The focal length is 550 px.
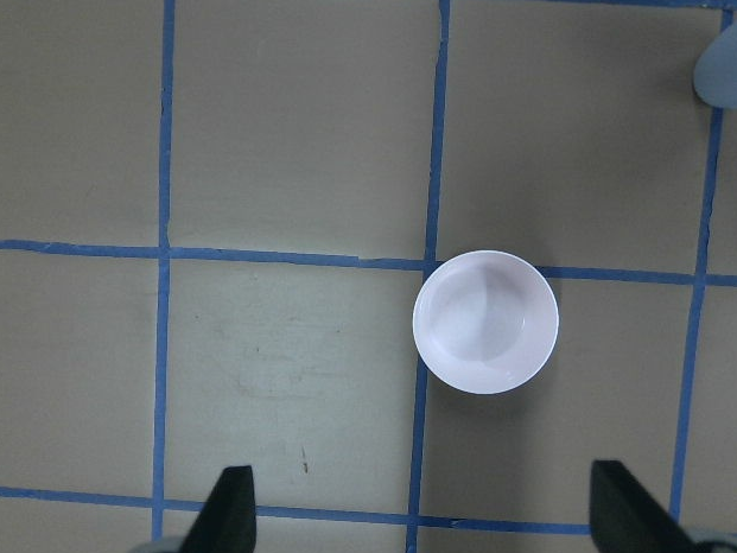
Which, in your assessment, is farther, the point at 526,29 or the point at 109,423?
the point at 109,423

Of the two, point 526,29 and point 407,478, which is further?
point 407,478

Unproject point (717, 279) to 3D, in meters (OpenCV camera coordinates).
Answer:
(0.312, 0.003, 0.488)

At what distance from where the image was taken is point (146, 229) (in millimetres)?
503

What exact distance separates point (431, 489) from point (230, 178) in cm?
34.1

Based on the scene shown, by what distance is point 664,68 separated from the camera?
47.4 centimetres

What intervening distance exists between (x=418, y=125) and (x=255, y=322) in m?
0.230

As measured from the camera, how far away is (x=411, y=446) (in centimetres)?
51.1

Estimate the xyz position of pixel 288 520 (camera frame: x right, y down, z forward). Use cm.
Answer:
(-7.5, 23.1, 52.1)

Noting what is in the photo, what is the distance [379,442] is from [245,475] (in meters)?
0.387

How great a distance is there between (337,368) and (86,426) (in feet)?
0.802

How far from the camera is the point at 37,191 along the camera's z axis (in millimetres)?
504

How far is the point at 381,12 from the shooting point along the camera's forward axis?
479mm

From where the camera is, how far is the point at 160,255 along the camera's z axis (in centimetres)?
50.5

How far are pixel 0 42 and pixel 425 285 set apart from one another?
43.6 centimetres

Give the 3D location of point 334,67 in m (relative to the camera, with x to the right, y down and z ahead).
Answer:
(-0.030, -0.184, 0.485)

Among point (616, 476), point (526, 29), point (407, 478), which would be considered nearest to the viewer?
point (616, 476)

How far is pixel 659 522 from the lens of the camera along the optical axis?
0.370ft

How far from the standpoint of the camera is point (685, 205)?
0.483 m

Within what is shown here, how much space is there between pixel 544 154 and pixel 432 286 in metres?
0.153

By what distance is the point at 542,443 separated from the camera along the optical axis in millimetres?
506

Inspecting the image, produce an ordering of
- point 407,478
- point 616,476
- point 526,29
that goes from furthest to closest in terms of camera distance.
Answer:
point 407,478, point 526,29, point 616,476

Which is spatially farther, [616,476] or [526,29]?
[526,29]
